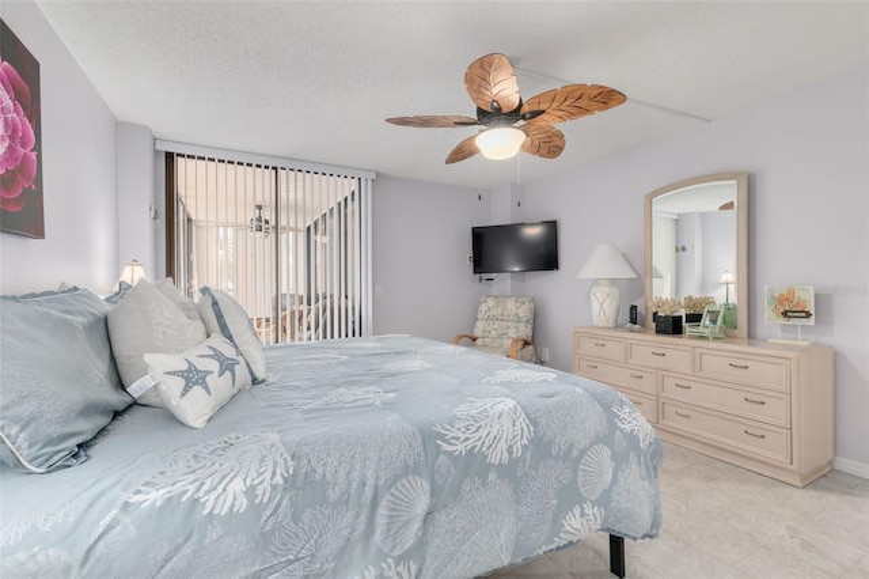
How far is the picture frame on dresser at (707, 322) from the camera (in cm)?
302.1
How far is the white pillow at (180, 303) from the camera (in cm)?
182.0
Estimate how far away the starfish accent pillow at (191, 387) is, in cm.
124.7
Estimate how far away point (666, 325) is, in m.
3.197
